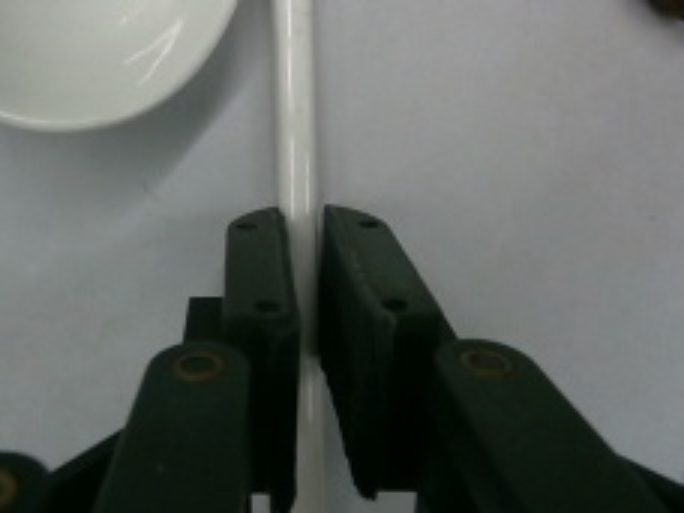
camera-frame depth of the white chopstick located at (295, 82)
10.6cm

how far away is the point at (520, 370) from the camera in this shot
6.9cm

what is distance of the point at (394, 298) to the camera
7.5cm

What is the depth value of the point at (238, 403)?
6.1cm

